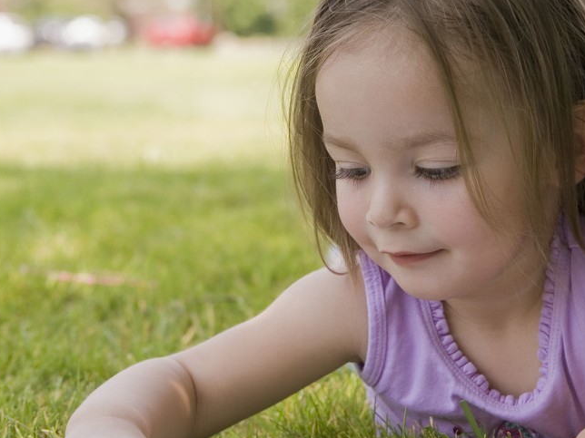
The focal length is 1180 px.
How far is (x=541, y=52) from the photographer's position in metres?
1.77

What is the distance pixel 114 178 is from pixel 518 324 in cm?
405

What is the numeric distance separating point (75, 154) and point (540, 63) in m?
5.63

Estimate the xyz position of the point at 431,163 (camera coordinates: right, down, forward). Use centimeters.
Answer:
(20, -8, 169)

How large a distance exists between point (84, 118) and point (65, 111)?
1123mm

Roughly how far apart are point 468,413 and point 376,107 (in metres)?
0.56

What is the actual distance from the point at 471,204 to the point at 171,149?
19.1 feet

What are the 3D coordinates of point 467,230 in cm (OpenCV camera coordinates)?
(26, 2, 172)

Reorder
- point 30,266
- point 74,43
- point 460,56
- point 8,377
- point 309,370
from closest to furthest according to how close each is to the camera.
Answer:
point 460,56 < point 309,370 < point 8,377 < point 30,266 < point 74,43

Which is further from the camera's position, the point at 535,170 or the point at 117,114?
the point at 117,114

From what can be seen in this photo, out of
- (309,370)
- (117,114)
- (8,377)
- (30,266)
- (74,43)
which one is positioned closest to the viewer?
(309,370)

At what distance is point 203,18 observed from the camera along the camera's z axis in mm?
48231

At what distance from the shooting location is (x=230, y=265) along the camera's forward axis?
3579 millimetres

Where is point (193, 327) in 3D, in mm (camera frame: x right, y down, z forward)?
(-242, 269, 2931)

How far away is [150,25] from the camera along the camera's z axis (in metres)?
56.5

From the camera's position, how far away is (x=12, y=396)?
2331 mm

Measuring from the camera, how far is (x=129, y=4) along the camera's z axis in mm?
55036

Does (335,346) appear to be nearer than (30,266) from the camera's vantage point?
Yes

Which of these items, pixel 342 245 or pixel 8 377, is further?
pixel 8 377

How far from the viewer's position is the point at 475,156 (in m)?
1.71

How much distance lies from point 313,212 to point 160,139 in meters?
6.30

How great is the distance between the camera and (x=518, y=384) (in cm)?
201

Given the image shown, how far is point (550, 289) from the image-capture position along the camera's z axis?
1941 millimetres
